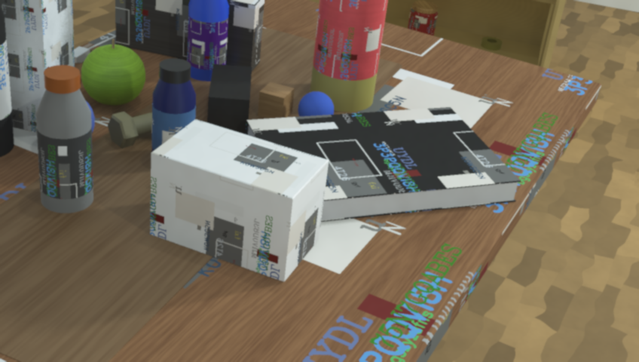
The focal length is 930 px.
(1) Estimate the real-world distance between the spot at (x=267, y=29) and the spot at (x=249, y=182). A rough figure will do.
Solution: 550 mm
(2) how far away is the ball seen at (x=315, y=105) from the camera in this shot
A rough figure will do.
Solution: 1010 mm
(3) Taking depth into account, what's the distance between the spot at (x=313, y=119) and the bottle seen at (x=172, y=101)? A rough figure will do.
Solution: 173 mm
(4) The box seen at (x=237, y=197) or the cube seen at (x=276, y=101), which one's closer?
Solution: the box
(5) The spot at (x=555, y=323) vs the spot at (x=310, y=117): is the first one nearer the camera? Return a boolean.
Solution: false
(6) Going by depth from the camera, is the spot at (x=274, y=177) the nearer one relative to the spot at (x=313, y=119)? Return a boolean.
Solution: true
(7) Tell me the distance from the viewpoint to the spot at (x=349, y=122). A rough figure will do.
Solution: 1002 mm
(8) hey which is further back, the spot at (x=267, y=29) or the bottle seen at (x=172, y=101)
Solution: the spot at (x=267, y=29)
